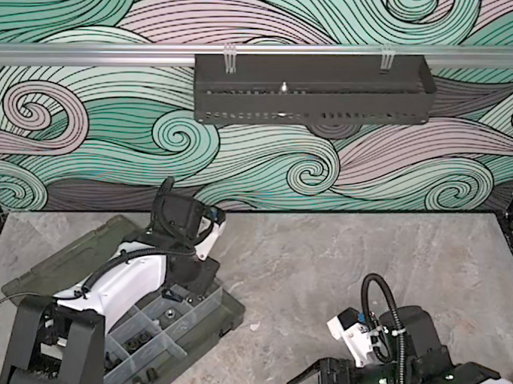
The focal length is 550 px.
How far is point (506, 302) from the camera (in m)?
1.092
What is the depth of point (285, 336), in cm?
102.8
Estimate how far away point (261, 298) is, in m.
1.086
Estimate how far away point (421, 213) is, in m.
1.253
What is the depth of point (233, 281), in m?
1.119
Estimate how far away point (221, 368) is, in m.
0.991
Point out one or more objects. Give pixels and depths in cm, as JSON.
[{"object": "grey compartment organizer box", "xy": [169, 331], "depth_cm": 97.8}]
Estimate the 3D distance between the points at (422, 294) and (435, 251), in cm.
12.5
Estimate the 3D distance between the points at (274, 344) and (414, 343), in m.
0.372
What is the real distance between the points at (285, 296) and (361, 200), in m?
0.324
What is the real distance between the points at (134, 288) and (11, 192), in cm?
70.4
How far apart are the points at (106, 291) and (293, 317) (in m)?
0.519
